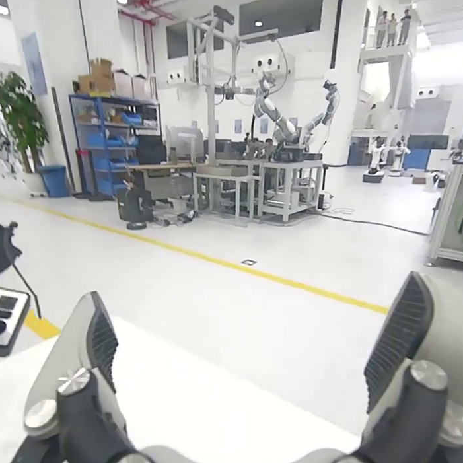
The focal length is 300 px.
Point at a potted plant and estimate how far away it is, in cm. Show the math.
Position in the image: (18, 104)
Opposite edges: (8, 126), (40, 112)
Size in pixels = √((40 − 8)² + (126 − 112)²) = 35 px
Actual size ≈ 49.8 cm
Distance from the camera = focal length × actual size ÷ size in pixels = 300 × 49.8 ÷ 35 = 426.9 cm
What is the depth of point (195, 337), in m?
1.739
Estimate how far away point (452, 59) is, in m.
5.206
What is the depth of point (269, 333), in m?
1.803
